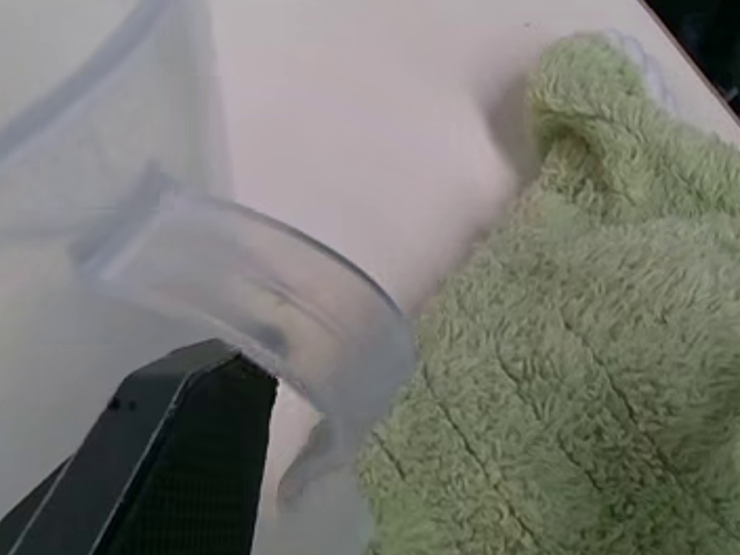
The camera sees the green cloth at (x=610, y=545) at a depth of 102 mm.
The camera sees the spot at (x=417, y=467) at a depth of 113 mm.
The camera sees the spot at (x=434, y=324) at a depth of 130 mm.
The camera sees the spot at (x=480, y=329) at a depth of 127 mm.
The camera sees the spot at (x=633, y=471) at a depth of 107 mm.
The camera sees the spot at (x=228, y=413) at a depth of 83 mm.
